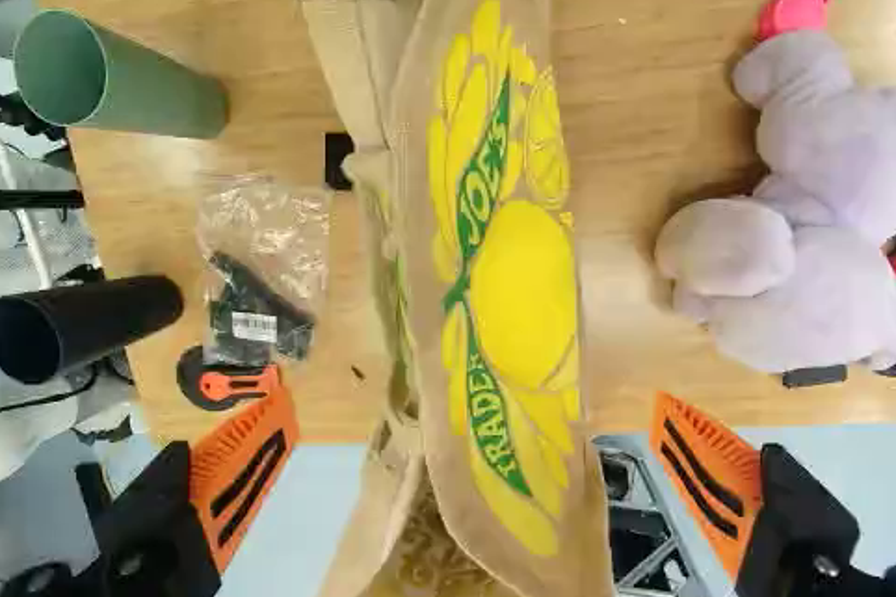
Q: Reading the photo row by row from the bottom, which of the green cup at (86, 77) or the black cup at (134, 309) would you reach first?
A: the black cup
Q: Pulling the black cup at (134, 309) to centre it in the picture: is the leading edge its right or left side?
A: right
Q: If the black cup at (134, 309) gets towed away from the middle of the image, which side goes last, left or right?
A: right
